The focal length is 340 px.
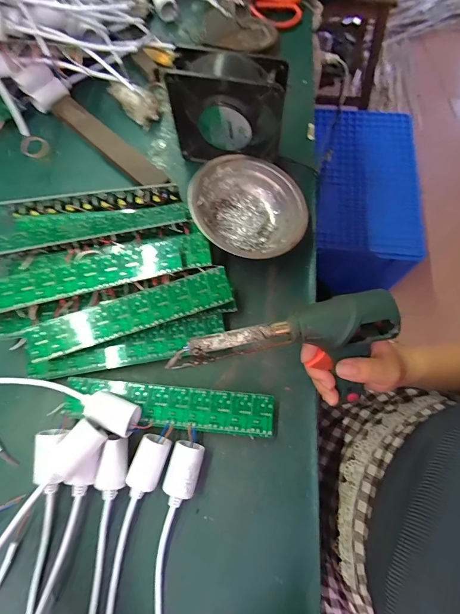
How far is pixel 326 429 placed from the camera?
446 mm

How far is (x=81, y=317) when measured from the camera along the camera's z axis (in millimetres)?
331

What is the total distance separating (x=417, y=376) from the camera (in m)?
0.372

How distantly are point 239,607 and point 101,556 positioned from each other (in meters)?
0.130

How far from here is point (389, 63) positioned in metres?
1.447

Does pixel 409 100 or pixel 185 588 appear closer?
pixel 185 588

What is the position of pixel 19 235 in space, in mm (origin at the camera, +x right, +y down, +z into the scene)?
(-220, -74, 354)

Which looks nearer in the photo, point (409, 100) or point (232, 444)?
point (232, 444)

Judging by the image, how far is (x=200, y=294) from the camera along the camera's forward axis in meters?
0.340

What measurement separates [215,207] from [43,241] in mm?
188

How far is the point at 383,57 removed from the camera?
4.736 ft

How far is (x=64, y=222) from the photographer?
372mm

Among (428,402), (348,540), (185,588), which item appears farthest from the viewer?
(428,402)

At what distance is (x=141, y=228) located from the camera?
345 millimetres

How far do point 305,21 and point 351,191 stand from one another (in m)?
0.524

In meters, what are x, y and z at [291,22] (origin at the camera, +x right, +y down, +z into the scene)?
(0.093, -0.432, 0.514)

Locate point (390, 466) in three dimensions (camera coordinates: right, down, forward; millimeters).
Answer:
(174, 173, 367)

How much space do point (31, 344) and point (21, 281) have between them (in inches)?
2.46

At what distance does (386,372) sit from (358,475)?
0.468ft

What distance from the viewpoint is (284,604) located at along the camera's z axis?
299 millimetres

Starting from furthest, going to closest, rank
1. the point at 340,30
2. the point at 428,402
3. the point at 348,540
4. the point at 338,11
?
1. the point at 340,30
2. the point at 338,11
3. the point at 428,402
4. the point at 348,540

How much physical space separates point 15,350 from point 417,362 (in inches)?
16.89

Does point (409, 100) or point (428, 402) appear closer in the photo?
point (428, 402)
